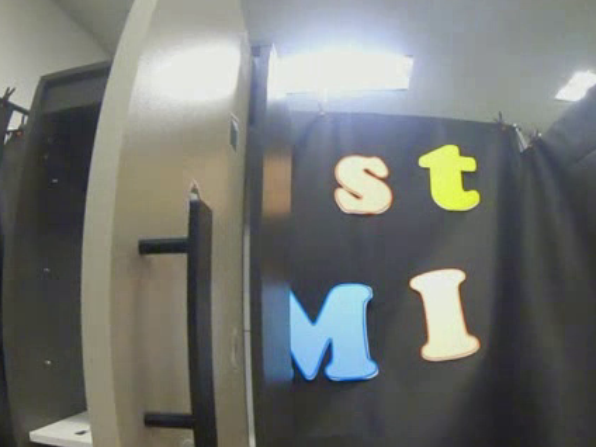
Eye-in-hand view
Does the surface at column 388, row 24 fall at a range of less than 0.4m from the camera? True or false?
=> False.
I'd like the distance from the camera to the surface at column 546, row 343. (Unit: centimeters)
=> Roughly 36.1cm.
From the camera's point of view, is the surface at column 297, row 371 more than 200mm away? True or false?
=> True.
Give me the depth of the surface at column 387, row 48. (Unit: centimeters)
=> Roughly 93.0cm.
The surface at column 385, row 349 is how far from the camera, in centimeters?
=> Roughly 41.8cm.
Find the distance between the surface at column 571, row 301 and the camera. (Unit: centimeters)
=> Roughly 35.4cm.
